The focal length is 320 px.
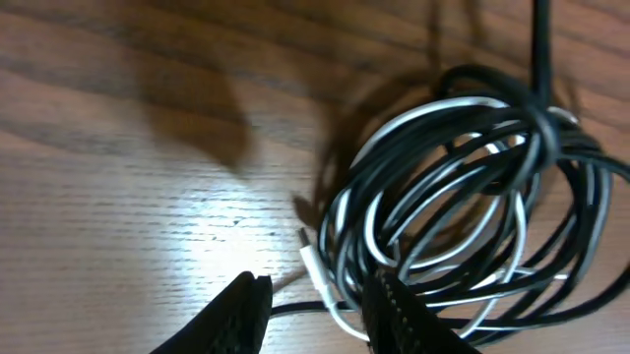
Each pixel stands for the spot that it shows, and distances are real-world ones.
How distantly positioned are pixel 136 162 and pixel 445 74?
116mm

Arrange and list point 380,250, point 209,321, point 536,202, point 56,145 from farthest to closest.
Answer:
point 536,202
point 380,250
point 56,145
point 209,321

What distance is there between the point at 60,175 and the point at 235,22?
0.074 meters

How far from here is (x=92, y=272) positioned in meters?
0.118

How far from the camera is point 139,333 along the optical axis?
0.441ft

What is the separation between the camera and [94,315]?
125 millimetres

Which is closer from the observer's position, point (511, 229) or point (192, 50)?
point (192, 50)

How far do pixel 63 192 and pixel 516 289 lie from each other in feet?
0.555

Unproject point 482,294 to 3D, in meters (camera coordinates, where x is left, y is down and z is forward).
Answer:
(-0.067, 0.047, 0.128)

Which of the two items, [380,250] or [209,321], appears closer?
[209,321]

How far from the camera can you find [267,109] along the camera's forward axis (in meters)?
0.111

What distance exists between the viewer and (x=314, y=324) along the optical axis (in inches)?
6.34

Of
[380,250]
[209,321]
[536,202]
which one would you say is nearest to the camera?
[209,321]

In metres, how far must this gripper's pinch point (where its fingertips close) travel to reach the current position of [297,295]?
0.060

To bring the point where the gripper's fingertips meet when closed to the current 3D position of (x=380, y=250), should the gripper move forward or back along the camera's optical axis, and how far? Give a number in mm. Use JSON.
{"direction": "forward", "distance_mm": 28}

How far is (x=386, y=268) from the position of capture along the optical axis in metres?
0.130

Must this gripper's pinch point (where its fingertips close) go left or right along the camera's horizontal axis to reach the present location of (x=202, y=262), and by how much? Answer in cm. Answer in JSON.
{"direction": "left", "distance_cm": 4.6}

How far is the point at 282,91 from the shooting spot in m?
0.110

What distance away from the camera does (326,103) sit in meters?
0.116

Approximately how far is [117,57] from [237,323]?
0.082 meters

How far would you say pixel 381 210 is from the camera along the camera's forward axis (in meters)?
0.120

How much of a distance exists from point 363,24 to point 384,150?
44 mm

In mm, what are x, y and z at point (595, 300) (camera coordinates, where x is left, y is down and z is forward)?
(-117, 52, 133)

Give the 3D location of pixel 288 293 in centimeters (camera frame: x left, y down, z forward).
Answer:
(1.3, 5.4, 14.8)

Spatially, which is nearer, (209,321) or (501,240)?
(209,321)

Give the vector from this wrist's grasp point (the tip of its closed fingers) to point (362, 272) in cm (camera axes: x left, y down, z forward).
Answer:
(-1.9, 0.3, 2.9)
